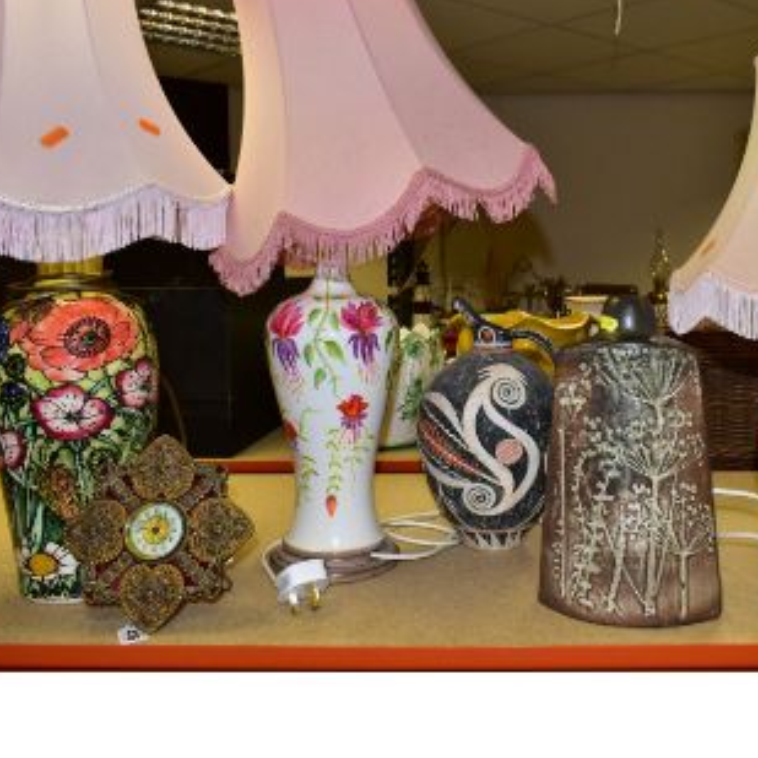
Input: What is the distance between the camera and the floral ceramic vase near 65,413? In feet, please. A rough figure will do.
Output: 4 ft
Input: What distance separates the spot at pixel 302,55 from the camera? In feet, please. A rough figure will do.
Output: 4 ft
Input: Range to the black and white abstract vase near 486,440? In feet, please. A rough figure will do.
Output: 4 ft
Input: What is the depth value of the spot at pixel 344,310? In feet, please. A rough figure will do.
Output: 4 ft
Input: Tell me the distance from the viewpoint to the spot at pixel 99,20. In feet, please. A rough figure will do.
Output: 4 ft
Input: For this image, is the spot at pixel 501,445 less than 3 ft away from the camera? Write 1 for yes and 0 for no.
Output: 0
